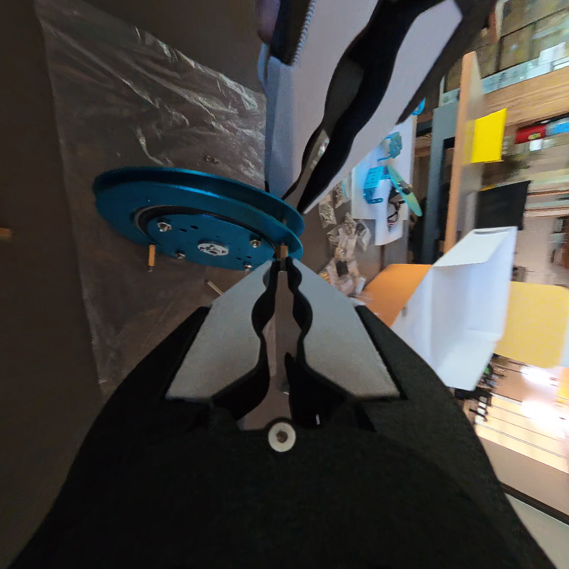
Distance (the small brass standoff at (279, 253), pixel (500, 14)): 241.0 centimeters
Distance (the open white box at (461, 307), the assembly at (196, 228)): 80.2 centimeters
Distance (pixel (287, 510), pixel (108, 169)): 20.6 centimeters
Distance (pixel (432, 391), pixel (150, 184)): 11.9 centimeters
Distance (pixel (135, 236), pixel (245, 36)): 22.3 centimeters
